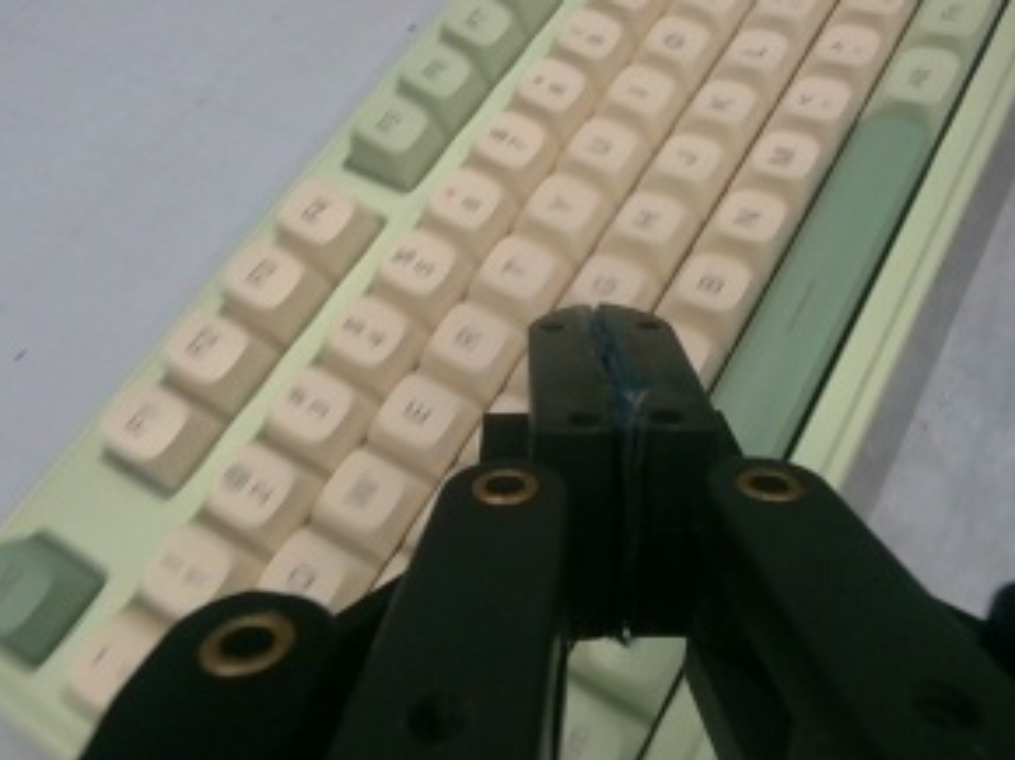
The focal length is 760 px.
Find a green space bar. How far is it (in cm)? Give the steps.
Location: (771, 376)
Endpoints: (787, 259), (862, 297)
Apparent span = sqrt((862 - 787)^2 + (297 - 259)^2) = 84 px
Actual span: about 1.7 cm
Depth = focal length * actual span / apparent span = 760 * 1.7 / 84 = 15.4 cm
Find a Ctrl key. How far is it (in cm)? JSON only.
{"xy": [26, 593], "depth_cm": 13.5}
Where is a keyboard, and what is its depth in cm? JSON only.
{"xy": [698, 162], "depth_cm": 16.9}
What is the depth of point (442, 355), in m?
0.153
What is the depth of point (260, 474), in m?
0.143
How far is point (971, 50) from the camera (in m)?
0.180
